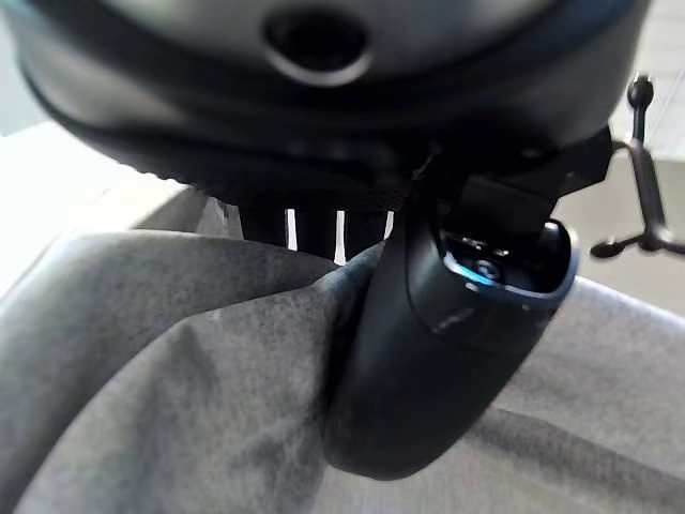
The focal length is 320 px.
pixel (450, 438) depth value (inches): 3
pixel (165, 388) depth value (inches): 3
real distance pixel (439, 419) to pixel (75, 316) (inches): 3
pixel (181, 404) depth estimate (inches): 3
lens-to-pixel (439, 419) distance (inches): 3
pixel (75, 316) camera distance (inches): 3
